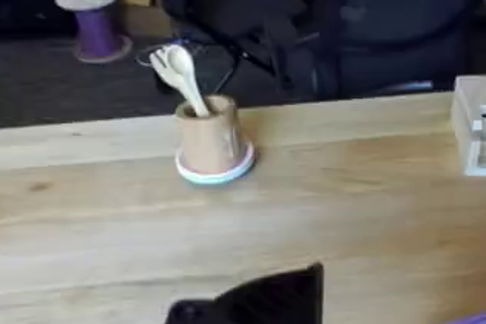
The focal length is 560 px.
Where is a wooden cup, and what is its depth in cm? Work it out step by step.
Location: (213, 144)
Endpoints: (206, 96), (216, 173)
Apparent span = √((216 − 206)² + (173 − 96)²) = 78 px
Physical span ≈ 7.3 cm
Distance = focal length × physical span ÷ apparent span = 560 × 7.3 ÷ 78 = 52.4 cm
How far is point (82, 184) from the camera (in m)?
0.528
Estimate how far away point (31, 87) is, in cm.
224.3
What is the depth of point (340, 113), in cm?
58.3
